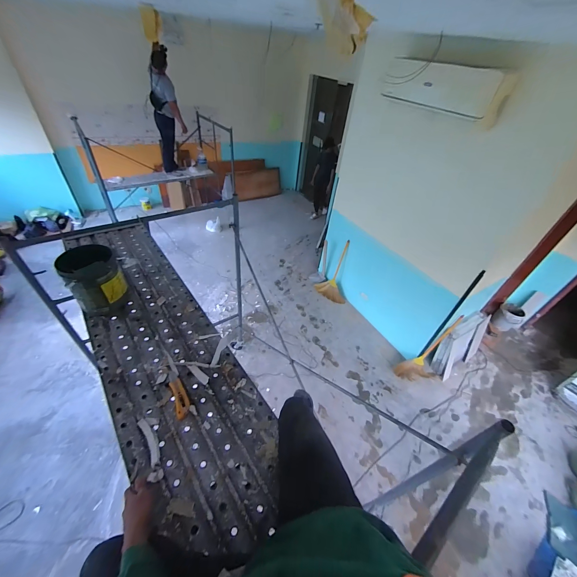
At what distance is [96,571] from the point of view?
0.499m

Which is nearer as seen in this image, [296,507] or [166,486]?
[296,507]

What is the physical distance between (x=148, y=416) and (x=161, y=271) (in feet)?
2.163

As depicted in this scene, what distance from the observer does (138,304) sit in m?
1.035

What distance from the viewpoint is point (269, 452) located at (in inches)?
27.24

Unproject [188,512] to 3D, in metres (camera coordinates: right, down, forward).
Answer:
(-0.226, 0.508, 0.597)

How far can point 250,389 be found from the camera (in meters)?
0.823

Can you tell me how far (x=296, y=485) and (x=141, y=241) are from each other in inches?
49.71

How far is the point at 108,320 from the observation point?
956 millimetres

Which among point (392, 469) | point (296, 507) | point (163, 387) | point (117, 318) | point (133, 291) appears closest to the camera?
point (296, 507)

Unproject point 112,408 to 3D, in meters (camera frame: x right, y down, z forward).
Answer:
(-0.497, 0.340, 0.743)

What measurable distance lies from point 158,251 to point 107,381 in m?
0.678

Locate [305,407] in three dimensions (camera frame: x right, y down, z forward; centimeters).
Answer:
(4.7, 32.6, 71.9)

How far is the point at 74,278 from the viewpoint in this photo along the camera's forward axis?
0.858m

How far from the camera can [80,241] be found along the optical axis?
130.4 cm

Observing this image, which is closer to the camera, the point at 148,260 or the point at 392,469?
the point at 148,260

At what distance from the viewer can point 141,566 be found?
1.450 feet

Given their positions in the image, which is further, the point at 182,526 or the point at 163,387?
the point at 163,387

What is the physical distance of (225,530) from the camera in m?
0.582

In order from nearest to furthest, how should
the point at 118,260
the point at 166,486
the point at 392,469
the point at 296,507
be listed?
the point at 296,507 < the point at 166,486 < the point at 118,260 < the point at 392,469

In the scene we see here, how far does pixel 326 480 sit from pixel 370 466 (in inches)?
81.34

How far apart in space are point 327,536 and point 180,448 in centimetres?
42.5

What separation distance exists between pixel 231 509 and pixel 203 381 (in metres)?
0.337
